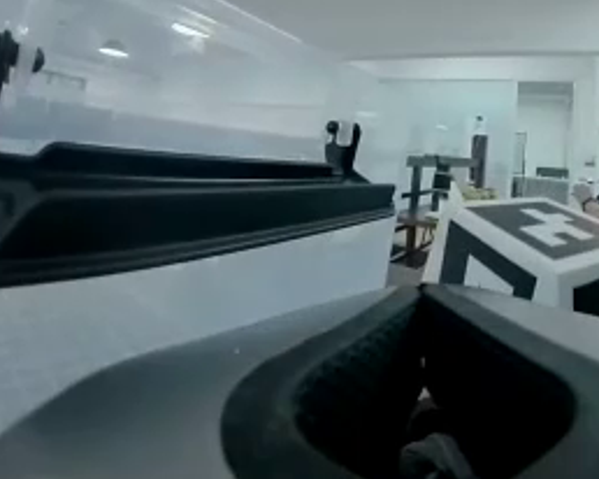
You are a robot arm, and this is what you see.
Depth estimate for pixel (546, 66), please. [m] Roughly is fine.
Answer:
3.7 m
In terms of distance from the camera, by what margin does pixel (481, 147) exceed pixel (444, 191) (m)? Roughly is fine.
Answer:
1.5 m
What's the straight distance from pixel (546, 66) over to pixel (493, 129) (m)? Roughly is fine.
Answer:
1.3 m
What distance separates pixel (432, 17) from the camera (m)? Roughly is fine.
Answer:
3.0 m
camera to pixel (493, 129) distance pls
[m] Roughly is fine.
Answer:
4.5 m
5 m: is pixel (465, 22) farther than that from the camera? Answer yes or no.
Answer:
no
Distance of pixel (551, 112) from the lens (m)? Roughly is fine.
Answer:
4.8 m
